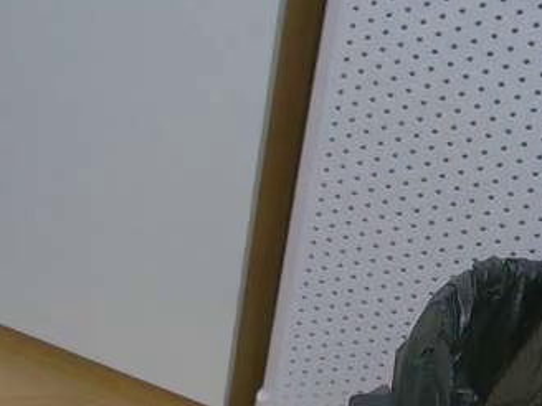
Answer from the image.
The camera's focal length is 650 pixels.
point (260, 83)/point (152, 367) farther from lens	point (152, 367)
camera proximity point (28, 299) vs point (261, 287)	point (261, 287)
camera range to point (354, 240)	68.3 cm
point (357, 226) depth estimate	67.9 cm
